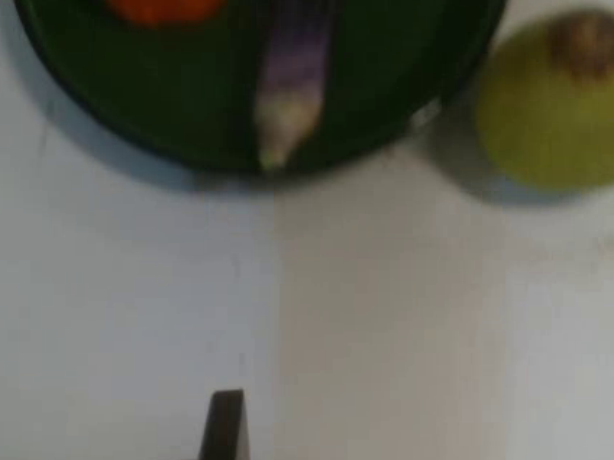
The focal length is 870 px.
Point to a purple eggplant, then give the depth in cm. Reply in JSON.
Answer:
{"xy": [294, 45], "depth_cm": 36.9}

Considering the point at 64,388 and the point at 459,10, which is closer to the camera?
the point at 64,388

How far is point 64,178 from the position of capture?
1.273 feet

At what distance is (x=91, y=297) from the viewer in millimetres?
375

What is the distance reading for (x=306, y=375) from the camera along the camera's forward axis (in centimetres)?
37.0

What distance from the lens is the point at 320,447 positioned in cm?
36.2

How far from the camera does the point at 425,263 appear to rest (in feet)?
1.259

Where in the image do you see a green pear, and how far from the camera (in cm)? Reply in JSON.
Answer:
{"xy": [577, 100], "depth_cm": 32.2}

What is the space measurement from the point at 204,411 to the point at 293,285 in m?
0.066

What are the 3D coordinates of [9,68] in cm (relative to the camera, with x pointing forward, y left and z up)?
(40.1, 13.6, 7.4)

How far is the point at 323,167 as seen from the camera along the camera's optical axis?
14.41 inches

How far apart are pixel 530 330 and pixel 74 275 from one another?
7.78 inches

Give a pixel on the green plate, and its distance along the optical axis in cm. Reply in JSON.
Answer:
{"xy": [419, 2], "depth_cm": 40.6}

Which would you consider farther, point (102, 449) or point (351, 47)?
point (351, 47)

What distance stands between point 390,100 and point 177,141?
3.73 inches

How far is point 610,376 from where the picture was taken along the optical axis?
37.5 cm

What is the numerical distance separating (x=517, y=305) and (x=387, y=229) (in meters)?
0.065

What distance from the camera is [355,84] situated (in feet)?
1.303

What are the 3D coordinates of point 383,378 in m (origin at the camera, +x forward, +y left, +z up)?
(0.371, -0.032, -0.063)

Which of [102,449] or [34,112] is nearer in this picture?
[102,449]
